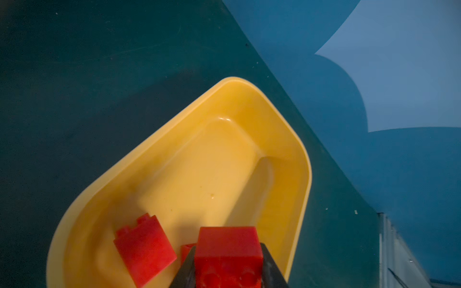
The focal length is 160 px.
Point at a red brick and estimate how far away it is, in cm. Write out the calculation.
Location: (228, 245)
Endpoints: (194, 257), (263, 257)
Span in the image = 263 - 194 = 69 px
True span ≈ 3.3 cm
Distance from the camera = focal length · true span / span in the image = 160 · 3.3 / 69 = 7.7 cm
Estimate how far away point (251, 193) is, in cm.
22.7
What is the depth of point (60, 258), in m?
0.077
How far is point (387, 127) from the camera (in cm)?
34.2
